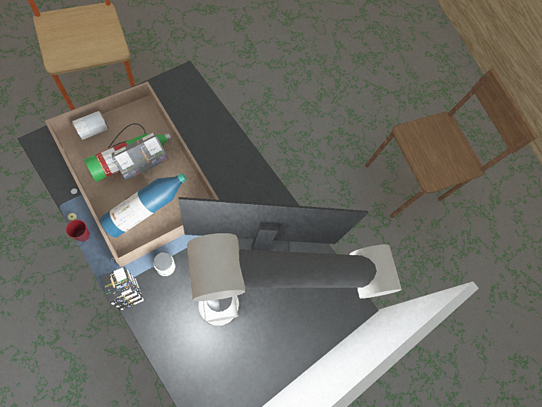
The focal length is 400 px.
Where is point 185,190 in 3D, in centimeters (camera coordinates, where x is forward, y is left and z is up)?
(152.3, 32.3, 5.0)

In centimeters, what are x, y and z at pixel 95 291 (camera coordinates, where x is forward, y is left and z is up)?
(220.1, 95.3, -47.8)

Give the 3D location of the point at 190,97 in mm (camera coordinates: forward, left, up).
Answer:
(1678, 333, 440)

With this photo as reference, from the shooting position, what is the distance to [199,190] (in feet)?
5.02

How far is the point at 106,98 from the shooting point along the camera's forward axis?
153.2cm

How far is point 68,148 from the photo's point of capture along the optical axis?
151.5 centimetres

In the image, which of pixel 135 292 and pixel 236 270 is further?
pixel 135 292

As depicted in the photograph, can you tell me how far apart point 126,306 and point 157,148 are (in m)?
0.54

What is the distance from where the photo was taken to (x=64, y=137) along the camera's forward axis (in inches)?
60.17

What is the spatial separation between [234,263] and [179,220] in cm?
74.8

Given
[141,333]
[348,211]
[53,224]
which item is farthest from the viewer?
[53,224]

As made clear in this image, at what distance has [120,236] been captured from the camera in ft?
4.68

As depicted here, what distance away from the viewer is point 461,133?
2.37 m

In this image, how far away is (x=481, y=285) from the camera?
2.54 meters

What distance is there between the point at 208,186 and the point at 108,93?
159.5 cm

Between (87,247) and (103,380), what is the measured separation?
39.99 inches

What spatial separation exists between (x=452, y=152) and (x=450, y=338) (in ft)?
3.58

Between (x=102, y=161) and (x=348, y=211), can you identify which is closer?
(x=348, y=211)

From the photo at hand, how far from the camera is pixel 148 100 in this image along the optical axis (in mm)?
1638

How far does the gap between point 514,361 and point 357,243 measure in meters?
1.14

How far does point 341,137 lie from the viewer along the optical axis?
2.79m

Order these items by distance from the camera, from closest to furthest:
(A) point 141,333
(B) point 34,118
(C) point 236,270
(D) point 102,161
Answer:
(C) point 236,270 → (A) point 141,333 → (D) point 102,161 → (B) point 34,118
